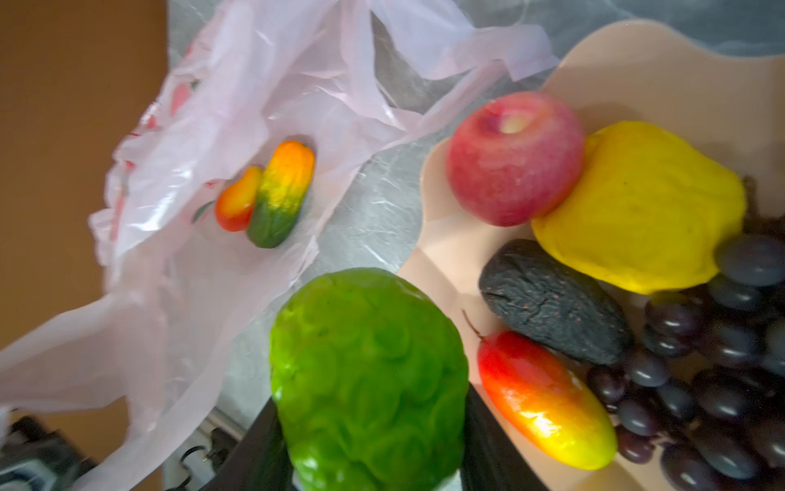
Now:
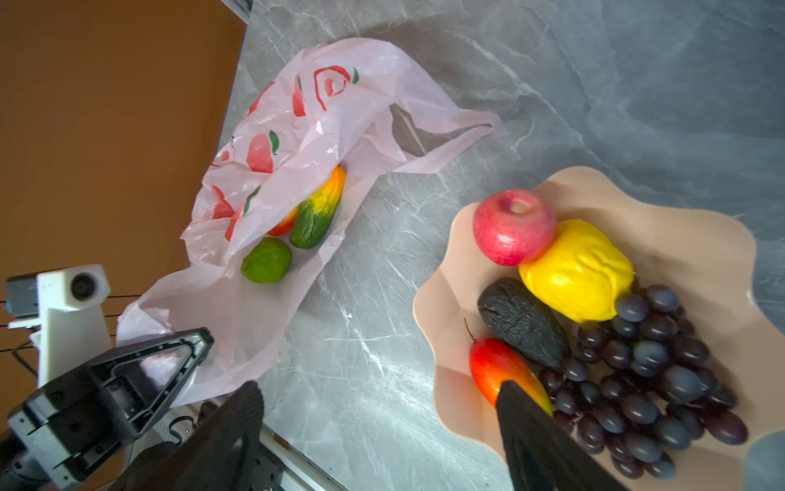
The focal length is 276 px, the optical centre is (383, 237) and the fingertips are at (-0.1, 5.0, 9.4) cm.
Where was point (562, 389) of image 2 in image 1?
[627, 397]
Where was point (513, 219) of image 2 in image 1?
[503, 146]
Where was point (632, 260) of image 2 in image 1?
[740, 170]
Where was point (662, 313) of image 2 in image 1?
out of view
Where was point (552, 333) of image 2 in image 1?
[599, 315]
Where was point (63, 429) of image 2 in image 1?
out of view
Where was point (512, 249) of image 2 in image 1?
[510, 198]
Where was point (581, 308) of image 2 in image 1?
[649, 273]
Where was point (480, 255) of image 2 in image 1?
[467, 214]
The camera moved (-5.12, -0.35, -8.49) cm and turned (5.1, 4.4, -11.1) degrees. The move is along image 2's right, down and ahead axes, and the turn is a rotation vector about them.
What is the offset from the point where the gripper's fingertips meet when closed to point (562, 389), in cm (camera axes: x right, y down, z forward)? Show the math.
Match in image 1: (627, 397)
Lens distortion: small
Corrected for the turn = (627, 397) rotated by (-5.1, -4.4, 11.1) degrees = (569, 464)
Parallax in y = 464 - 389 = 75 px
Pixels from centre = 464 - 237 = 227 px
Depth = (focal length · move down - pixels from centre · move ahead) / parallax = (276 · (-0.35) - 227 · (-8.49)) / 75 = (-96.6 - (-1927.23)) / 75 = 1830.63 / 75 = 24.4 cm
Right of the camera ≈ 15.9 cm
Down from the camera ≈ 12.6 cm
From the fingertips = (right, down, depth) - fingertips = (15.9, 12.6, 24.4) - (-0.1, 5.0, 9.4) = (16.0, 7.6, 15.0) cm
Between the fingers? no
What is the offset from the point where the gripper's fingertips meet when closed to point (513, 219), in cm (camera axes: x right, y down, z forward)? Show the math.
Match in image 1: (503, 146)
Lens distortion: small
Corrected for the turn = (503, 146) rotated by (-5.1, -4.4, 11.1) degrees = (488, 196)
Parallax in x = 488 - 513 = -25 px
Pixels from centre = 488 - 383 = 105 px
Depth = (focal length · move right - pixels from centre · move ahead) / parallax = (276 · (-5.12) - 105 · (-8.49)) / (-25) = (-1413.12 - (-891.45)) / (-25) = -521.67 / (-25) = 20.9 cm
Right of the camera = (x - centre x) · depth / focal length = (513 - 383) · 20.9 / 276 = 9.8 cm
Down from the camera = (y - centre y) · depth / focal length = (219 - 237) · 20.9 / 276 = -1.4 cm
From the fingertips = (right, down, depth) - fingertips = (9.8, -1.4, 20.9) - (-0.1, 5.0, 9.4) = (9.9, -6.4, 11.5) cm
Between the fingers? no
